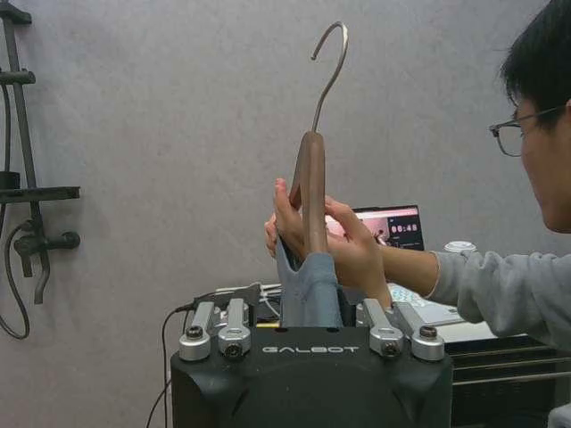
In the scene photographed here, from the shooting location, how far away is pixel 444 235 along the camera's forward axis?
1.274 m

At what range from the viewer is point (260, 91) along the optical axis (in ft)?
3.872

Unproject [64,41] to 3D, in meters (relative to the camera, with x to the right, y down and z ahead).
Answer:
(-0.707, -0.571, 1.130)

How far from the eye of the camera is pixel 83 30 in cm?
113.0

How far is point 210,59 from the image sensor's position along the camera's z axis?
1159mm

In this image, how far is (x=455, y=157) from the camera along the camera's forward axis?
4.074 ft

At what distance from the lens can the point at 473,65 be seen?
1.207 meters

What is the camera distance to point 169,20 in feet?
3.736

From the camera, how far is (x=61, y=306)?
122.8 centimetres

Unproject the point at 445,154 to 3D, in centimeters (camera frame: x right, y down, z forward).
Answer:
(58.2, -22.0, 123.9)

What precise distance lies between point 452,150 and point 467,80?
0.798 ft

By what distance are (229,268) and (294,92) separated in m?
0.653

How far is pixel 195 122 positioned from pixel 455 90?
90.6 centimetres

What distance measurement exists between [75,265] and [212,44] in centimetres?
89.4

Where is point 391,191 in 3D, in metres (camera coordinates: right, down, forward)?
(0.389, -0.090, 1.243)

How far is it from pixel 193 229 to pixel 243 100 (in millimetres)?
476

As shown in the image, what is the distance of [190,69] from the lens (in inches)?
45.67

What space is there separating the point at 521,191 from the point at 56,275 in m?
1.692
